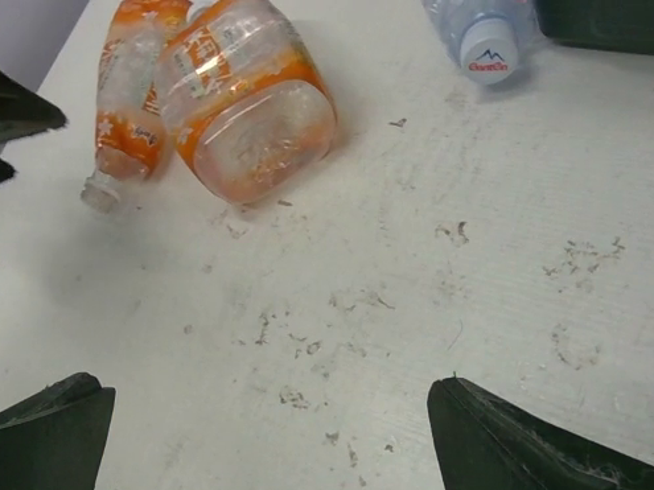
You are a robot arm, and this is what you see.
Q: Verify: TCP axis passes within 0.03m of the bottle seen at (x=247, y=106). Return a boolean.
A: False
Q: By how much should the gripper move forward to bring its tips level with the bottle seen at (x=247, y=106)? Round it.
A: 24cm.
